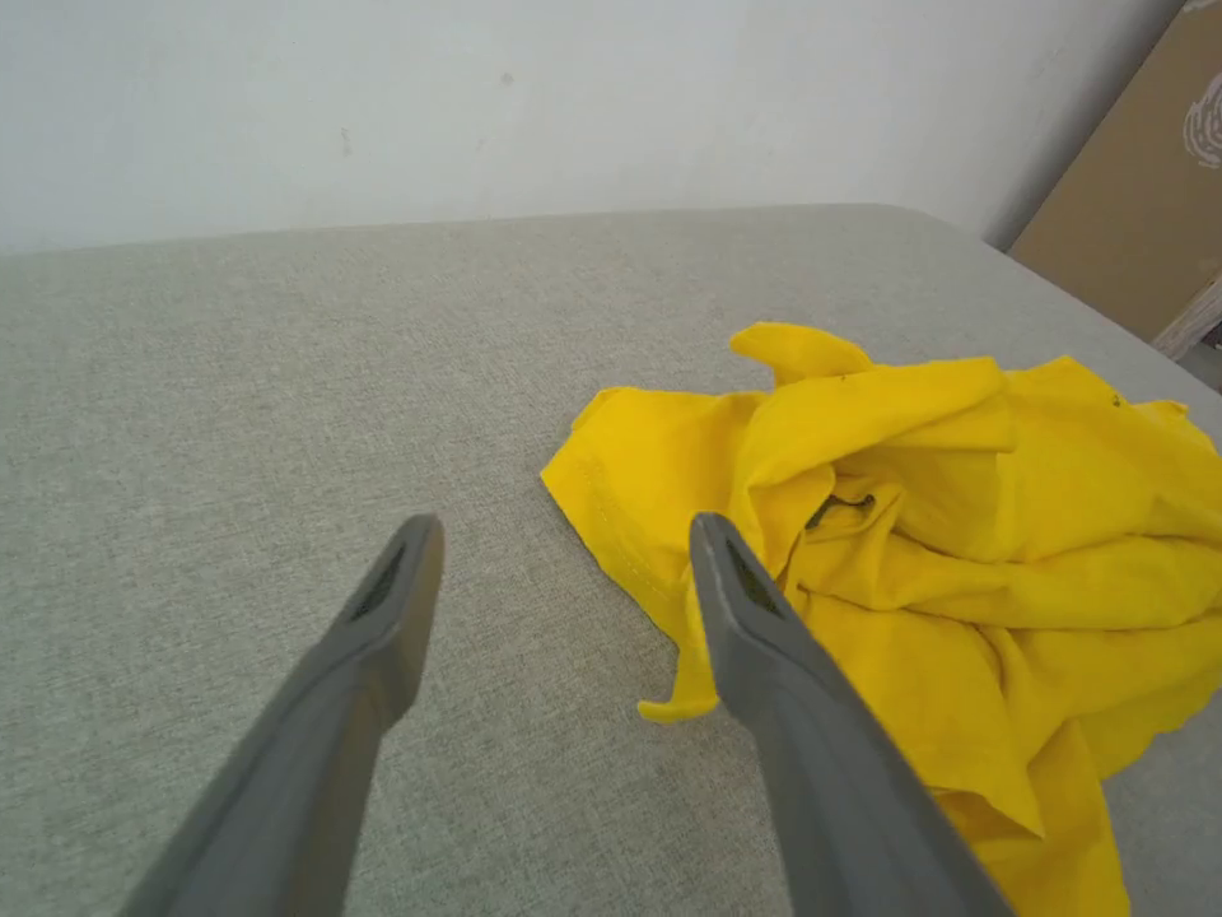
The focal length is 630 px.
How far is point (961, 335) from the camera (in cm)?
39.2
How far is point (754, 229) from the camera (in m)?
0.47
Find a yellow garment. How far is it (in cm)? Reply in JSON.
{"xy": [1066, 571], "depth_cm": 20.8}
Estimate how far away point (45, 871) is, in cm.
12.5
